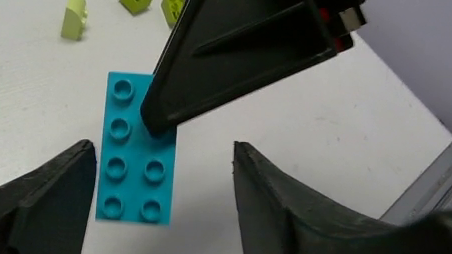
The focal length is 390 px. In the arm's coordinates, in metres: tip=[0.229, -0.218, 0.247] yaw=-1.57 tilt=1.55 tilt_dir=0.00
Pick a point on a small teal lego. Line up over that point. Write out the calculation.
Small teal lego: pixel (137, 159)
Spot straight below the gripper: (149, 168)
Offset right in the image ≈ -0.005 m
Offset up in the image ≈ 0.003 m
Image right, in the arm's axes = (cos(yaw), sin(yaw)) = (cos(-1.57), sin(-1.57)) = (0.001, -1.000)
Image up, in the arm's axes = (-sin(yaw), cos(yaw)) = (1.000, 0.001)
Move = offset right × image right + offset up × image up = -0.005 × (0.001, -1.000) + 0.003 × (1.000, 0.001) = (0.003, 0.005) m
Goal = tip + move = (0.229, -0.218) + (0.003, 0.005) = (0.232, -0.213) m
Distance to move = √(0.003² + 0.005²) = 0.006 m
Lined up already (within 0.02 m)? 0.006 < 0.02, so yes
